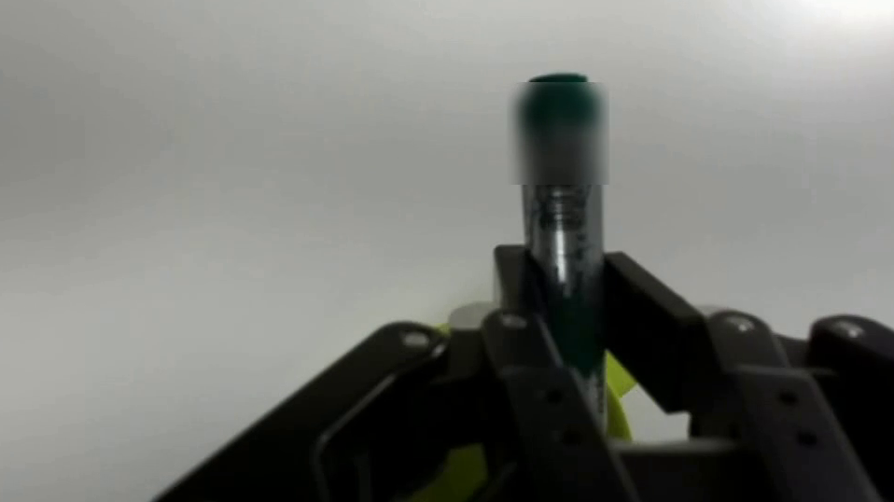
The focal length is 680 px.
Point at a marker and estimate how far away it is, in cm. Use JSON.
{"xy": [561, 219], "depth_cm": 14.9}
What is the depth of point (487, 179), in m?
0.319
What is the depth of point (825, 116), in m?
0.400
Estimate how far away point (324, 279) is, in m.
0.283
